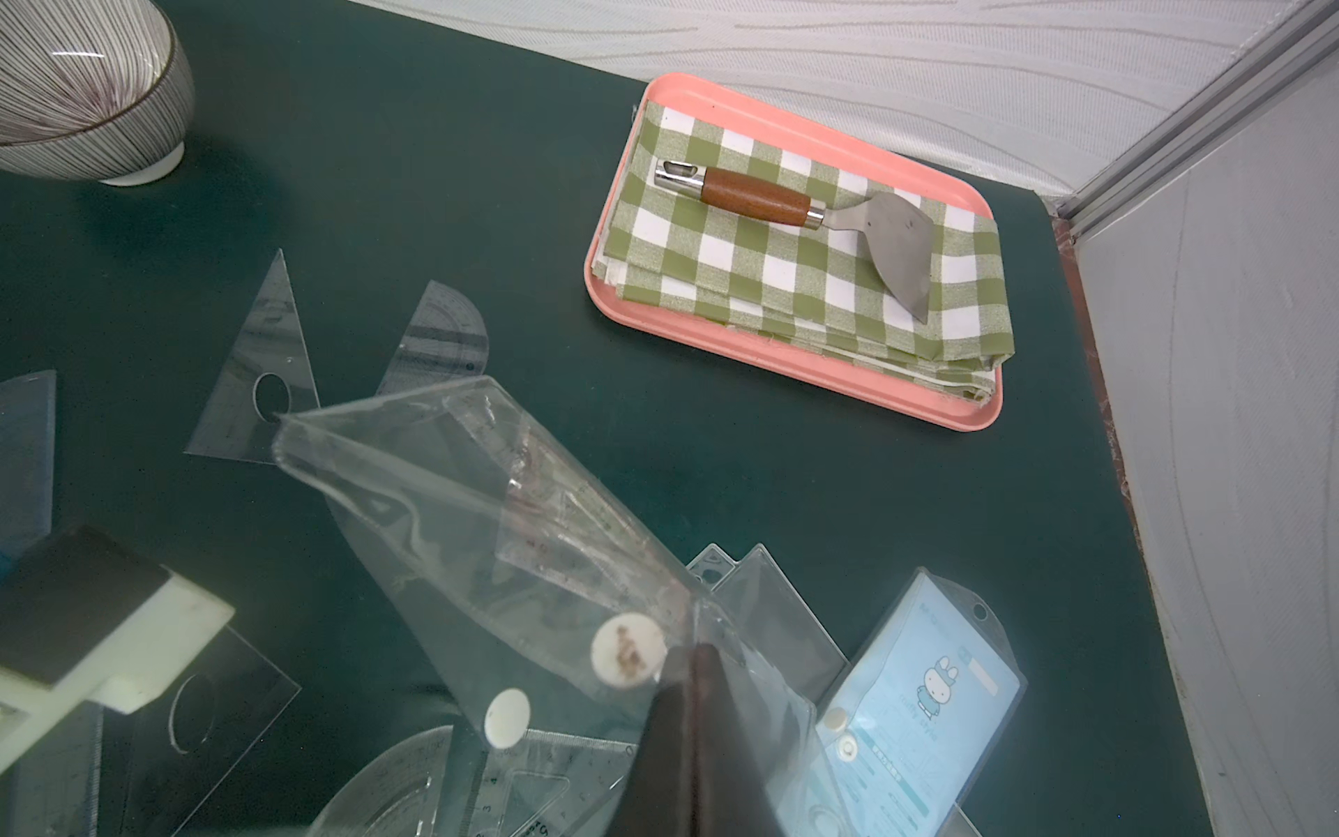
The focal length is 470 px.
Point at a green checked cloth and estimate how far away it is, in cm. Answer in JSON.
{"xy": [788, 283], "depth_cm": 34.5}
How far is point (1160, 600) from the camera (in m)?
0.357
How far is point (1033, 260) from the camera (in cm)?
43.1
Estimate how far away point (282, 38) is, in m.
0.329
